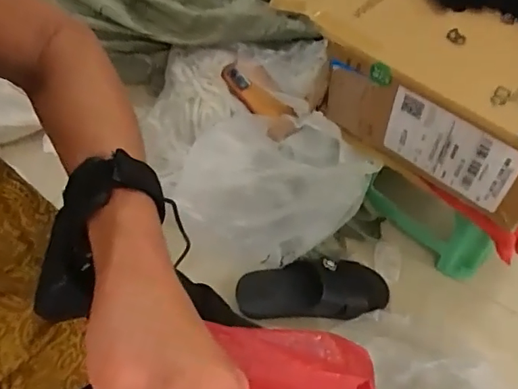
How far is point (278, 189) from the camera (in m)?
0.721
